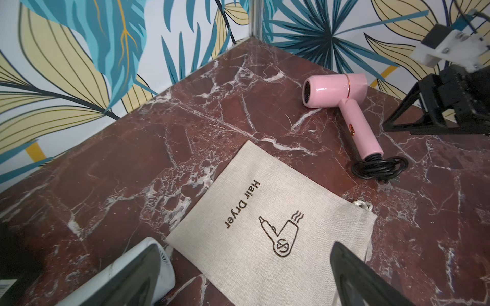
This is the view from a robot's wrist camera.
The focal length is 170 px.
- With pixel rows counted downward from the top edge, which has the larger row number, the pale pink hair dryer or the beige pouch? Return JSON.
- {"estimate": "the beige pouch"}
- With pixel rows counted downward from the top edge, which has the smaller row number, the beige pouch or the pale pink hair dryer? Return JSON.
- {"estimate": "the pale pink hair dryer"}
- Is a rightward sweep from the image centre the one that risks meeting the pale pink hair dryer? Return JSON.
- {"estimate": "yes"}
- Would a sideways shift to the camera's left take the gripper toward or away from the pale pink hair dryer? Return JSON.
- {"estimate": "away from"}
